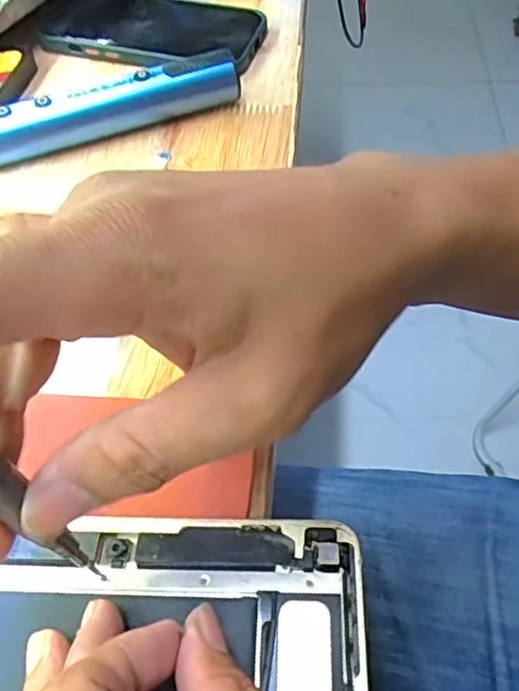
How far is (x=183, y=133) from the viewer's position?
370mm

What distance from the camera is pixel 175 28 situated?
42.6cm

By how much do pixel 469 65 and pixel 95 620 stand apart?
1825 millimetres

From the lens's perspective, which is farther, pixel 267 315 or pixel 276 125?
pixel 276 125

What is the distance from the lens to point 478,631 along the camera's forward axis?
36.0 cm

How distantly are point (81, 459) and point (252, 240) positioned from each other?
0.064 meters

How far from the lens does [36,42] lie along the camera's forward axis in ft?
1.389

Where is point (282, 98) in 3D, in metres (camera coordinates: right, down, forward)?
(0.015, -0.156, 0.392)

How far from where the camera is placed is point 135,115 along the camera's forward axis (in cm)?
35.6

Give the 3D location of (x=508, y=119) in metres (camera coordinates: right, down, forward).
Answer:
(0.627, -0.568, 1.551)

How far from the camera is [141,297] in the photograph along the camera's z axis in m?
0.121

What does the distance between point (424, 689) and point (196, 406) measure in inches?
12.69

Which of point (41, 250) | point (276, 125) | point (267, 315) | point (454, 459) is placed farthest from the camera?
point (454, 459)

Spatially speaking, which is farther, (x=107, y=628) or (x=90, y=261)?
(x=107, y=628)

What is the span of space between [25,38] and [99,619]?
15.22 inches

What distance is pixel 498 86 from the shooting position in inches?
63.26

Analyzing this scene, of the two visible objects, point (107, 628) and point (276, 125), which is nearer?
point (107, 628)

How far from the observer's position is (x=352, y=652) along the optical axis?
196mm

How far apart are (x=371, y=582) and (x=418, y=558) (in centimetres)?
3.4

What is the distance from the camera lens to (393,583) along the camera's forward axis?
1.285 ft

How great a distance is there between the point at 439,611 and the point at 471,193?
0.960 ft

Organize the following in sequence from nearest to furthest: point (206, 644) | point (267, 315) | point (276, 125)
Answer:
point (267, 315)
point (206, 644)
point (276, 125)

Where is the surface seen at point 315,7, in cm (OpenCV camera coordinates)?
(12.7, -76.1, 139.4)
